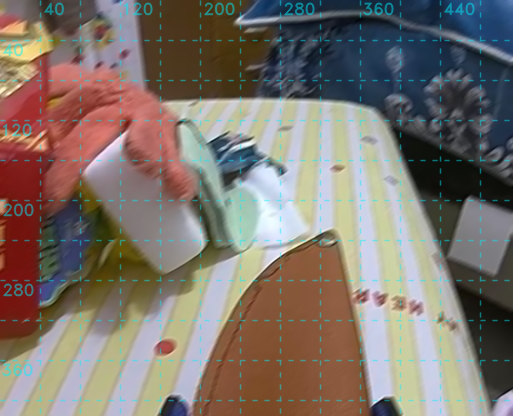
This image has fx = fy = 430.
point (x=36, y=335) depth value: 0.198 m.
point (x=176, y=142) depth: 0.230 m.
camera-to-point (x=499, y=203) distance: 0.542 m.
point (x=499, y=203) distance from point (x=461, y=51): 0.218 m.
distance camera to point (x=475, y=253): 0.575 m.
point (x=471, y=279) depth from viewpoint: 0.612 m.
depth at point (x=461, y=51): 0.476 m.
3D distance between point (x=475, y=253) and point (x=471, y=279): 0.061 m.
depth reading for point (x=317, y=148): 0.384 m.
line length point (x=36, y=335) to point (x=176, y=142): 0.125 m.
